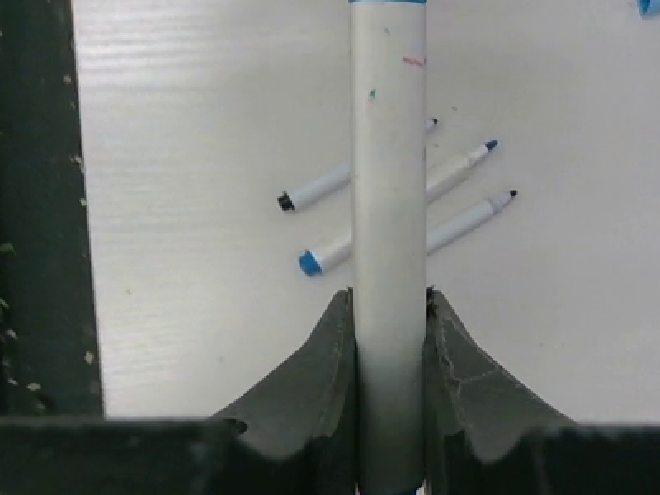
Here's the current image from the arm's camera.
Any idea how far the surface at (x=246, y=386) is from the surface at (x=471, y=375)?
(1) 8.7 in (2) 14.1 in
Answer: 1
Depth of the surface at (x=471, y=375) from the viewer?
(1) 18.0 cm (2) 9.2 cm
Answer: 2
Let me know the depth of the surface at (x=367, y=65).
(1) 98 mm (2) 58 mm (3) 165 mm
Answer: 1
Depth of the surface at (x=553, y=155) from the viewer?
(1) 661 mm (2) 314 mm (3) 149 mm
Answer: 2
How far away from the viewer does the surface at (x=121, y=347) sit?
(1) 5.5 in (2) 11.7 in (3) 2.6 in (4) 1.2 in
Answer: 2
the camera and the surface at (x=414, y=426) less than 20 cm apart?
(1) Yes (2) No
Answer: 1
